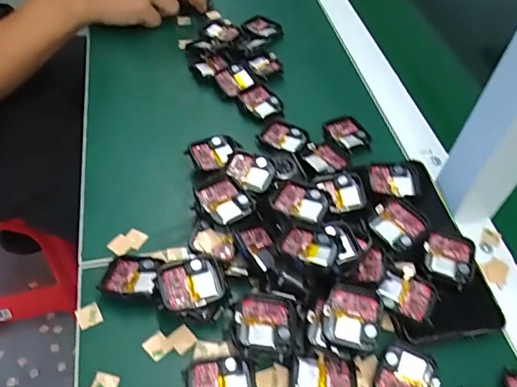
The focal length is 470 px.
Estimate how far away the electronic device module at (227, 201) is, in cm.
36.7
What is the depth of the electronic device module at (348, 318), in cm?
31.7
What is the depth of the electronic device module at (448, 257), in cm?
35.6
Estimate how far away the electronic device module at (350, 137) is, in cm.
45.5
